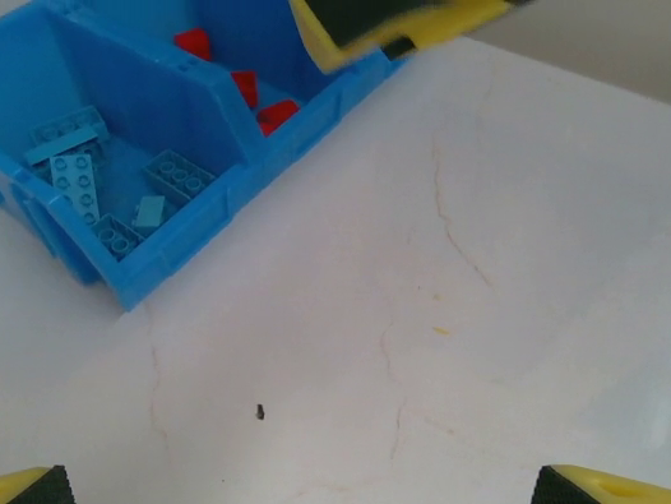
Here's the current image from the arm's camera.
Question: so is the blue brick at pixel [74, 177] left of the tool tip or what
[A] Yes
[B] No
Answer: [A]

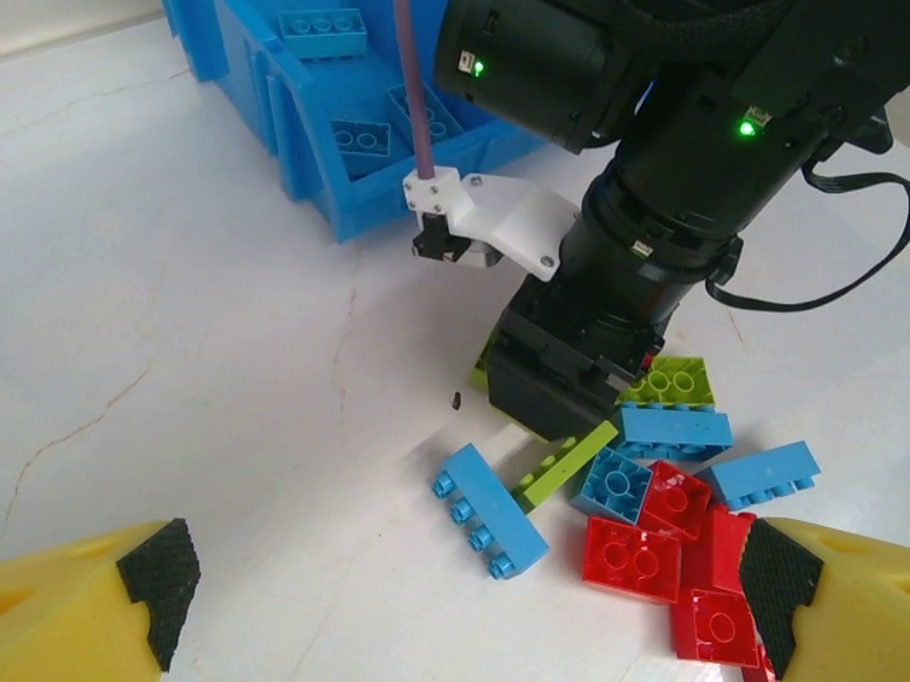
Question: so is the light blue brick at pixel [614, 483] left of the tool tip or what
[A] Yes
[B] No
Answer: [B]

